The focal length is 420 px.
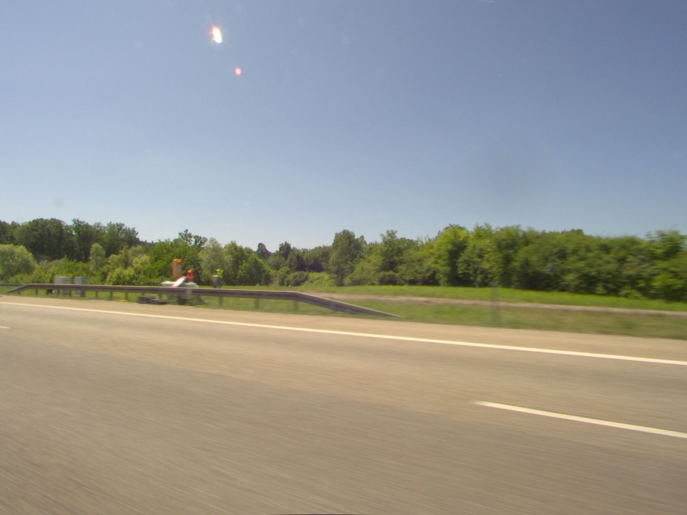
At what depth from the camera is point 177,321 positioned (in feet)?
39.0

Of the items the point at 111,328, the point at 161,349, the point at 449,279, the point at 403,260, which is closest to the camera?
the point at 161,349

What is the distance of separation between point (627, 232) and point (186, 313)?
2659cm

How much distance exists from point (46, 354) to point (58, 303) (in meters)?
13.0

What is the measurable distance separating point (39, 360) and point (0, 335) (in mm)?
3611

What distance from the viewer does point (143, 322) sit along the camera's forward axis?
11.6m

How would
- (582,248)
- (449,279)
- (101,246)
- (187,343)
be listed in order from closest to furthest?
(187,343)
(582,248)
(449,279)
(101,246)

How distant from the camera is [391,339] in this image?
924cm

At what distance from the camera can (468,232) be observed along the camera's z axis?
46643mm

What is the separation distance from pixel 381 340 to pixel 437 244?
33.8m

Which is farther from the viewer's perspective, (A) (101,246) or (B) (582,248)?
(A) (101,246)

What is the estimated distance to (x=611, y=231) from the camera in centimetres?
3010

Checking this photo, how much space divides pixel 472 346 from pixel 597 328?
465 centimetres

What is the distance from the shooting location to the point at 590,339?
9.70 metres

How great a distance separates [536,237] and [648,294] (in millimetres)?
12731

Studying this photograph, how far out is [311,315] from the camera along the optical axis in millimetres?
14118

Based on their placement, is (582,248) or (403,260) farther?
(403,260)

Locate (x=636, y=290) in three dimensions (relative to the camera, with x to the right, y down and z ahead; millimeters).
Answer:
(16623, 1848, 25047)

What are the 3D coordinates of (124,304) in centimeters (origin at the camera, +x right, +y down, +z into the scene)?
(-933, 195, 1742)

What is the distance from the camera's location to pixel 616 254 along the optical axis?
2630 cm

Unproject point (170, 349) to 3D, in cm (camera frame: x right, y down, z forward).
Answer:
(-327, 166, 775)

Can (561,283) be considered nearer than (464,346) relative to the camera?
No

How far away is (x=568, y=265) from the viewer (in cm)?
2771
